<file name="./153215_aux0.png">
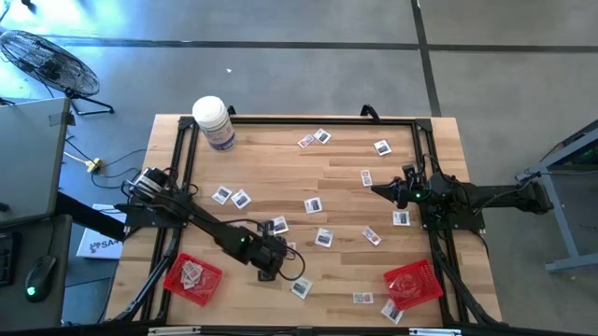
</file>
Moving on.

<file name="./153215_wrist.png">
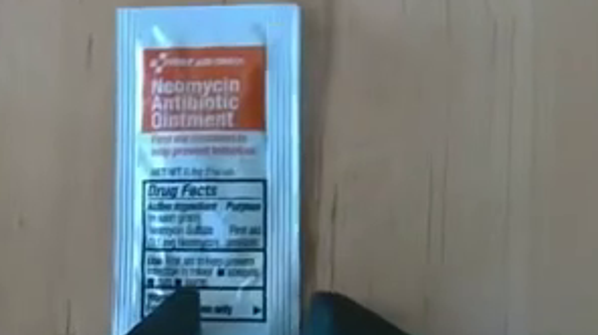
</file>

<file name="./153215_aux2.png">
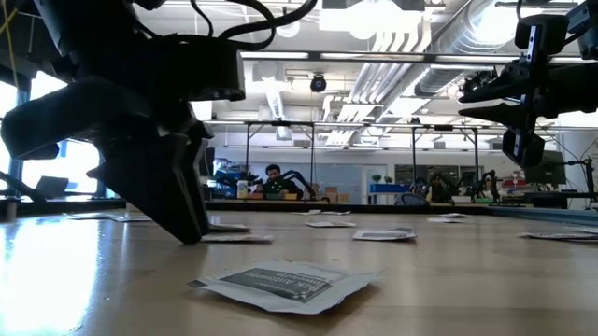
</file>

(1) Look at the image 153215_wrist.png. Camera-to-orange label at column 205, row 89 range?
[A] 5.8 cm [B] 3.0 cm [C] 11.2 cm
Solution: [C] 11.2 cm
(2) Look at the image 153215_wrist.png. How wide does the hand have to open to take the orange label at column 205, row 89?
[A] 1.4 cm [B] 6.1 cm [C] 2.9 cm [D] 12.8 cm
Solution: [A] 1.4 cm
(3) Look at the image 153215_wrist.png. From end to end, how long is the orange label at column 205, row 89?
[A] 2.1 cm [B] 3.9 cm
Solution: [A] 2.1 cm
